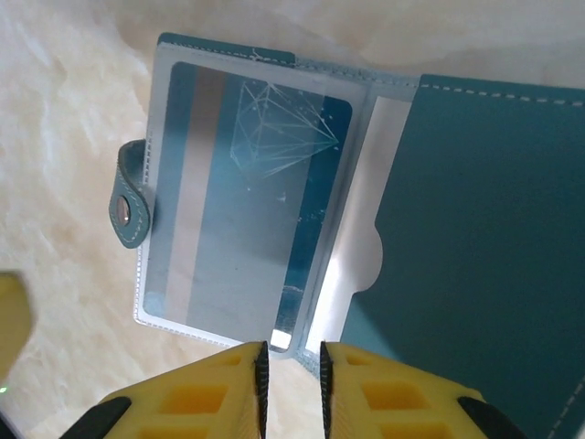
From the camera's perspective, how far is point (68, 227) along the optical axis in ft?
0.628

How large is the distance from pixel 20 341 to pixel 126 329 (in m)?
0.127

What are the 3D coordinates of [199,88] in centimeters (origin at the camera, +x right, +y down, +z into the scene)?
(-2.7, -4.0, 10.5)

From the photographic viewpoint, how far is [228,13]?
0.123m

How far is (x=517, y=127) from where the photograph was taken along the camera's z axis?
0.225 ft

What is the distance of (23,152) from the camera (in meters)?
0.197

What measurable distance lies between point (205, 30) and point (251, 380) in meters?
0.117

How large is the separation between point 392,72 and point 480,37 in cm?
2.3

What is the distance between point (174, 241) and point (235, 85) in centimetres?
5.3

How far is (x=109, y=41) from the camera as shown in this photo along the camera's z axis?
15.1 centimetres

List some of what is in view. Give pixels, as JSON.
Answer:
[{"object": "clear sleeve", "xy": [364, 174]}]

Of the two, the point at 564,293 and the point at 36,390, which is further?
the point at 36,390

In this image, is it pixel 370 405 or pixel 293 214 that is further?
pixel 293 214

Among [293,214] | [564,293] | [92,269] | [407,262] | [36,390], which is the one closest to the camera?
[564,293]

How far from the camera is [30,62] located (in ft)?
0.584

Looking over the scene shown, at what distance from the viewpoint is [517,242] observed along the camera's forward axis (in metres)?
0.067

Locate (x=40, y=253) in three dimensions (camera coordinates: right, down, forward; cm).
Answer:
(-14.9, 1.8, 21.0)

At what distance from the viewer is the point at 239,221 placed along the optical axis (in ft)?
0.370
